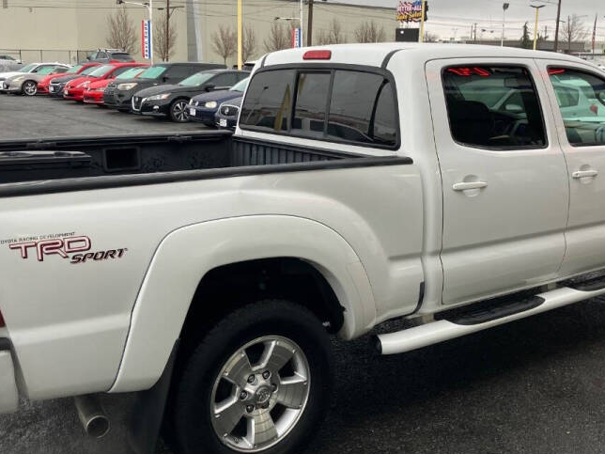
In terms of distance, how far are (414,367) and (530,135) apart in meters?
1.58

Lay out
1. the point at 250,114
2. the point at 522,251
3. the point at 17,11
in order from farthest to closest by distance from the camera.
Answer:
the point at 17,11 → the point at 250,114 → the point at 522,251

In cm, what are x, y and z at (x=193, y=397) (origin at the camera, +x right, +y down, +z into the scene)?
(-45, 69, 291)

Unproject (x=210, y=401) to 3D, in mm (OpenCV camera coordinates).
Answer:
(-383, 730, 2985)

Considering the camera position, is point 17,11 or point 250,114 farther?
point 17,11

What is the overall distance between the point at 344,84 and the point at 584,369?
231cm

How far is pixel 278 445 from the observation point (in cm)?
322

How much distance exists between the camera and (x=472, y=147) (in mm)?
3727

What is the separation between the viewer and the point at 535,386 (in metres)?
4.18

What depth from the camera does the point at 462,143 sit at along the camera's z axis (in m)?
3.70

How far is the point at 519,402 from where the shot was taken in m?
3.98

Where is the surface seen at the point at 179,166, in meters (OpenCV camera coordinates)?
(-0.83, -0.41, 4.78)

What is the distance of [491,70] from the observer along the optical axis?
3.98 meters

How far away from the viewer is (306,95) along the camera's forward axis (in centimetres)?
433

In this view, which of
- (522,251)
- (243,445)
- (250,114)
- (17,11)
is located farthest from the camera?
(17,11)

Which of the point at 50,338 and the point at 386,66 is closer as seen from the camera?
the point at 50,338

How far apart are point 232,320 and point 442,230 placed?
122cm

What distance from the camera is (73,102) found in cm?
2924

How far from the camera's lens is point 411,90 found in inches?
141

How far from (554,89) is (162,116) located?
58.7ft

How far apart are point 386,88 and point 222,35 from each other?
3084 inches

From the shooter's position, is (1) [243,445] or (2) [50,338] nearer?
(2) [50,338]

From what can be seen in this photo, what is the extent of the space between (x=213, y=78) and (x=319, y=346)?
19.0 meters
